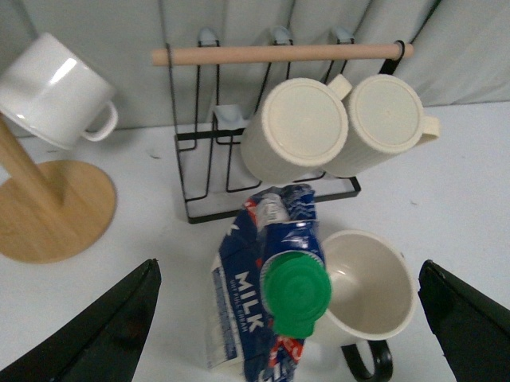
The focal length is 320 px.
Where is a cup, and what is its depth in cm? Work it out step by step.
Position in the image: (53, 95)
Endpoints: (31, 132), (88, 66)
Span in the image = √((88 - 31)² + (132 - 66)²) = 87 px
Actual span ≈ 6.6 cm
Distance = focal length × actual span / span in the image = 320 × 6.6 / 87 = 24.3 cm
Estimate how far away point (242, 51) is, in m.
0.263
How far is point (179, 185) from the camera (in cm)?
39.2
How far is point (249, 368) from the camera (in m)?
0.197
